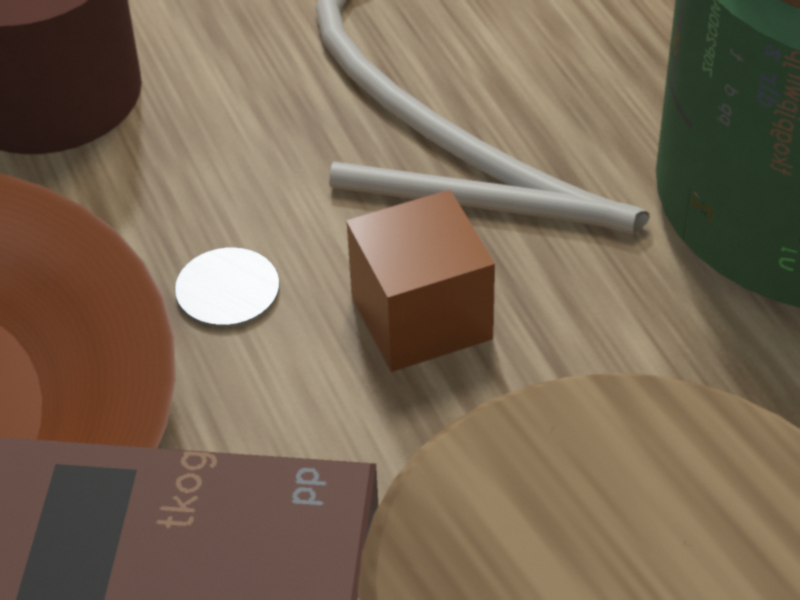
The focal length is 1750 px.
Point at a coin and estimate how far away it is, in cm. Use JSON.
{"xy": [227, 288], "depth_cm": 41.2}
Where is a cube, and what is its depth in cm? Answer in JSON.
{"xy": [421, 280], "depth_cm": 38.1}
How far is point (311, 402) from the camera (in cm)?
39.1
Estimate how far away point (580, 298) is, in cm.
41.0
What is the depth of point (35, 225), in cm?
41.0
